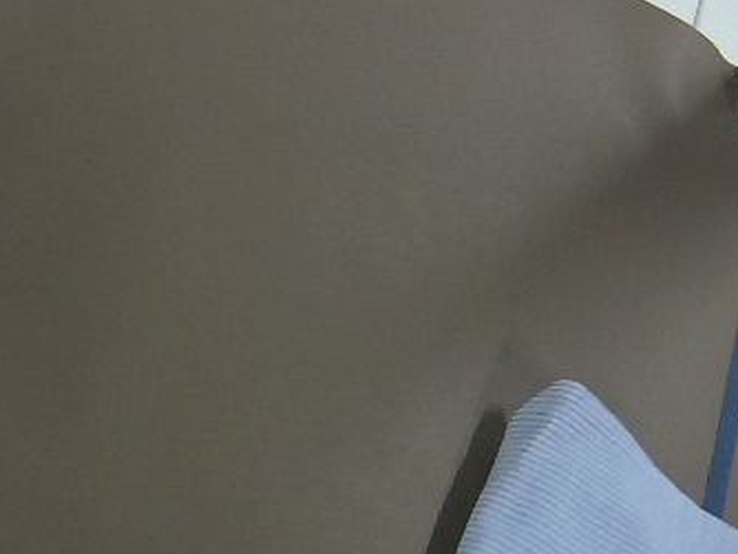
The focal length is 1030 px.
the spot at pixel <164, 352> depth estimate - 330 millimeters
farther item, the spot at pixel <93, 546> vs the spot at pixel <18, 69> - the spot at pixel <18, 69>
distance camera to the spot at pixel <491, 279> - 400 millimeters
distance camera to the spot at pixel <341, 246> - 375 millimeters
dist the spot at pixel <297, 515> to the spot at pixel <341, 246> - 100 millimeters
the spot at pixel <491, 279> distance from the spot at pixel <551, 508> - 90 millimeters
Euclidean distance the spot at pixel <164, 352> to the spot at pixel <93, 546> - 67 millimeters
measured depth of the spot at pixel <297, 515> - 330 millimeters
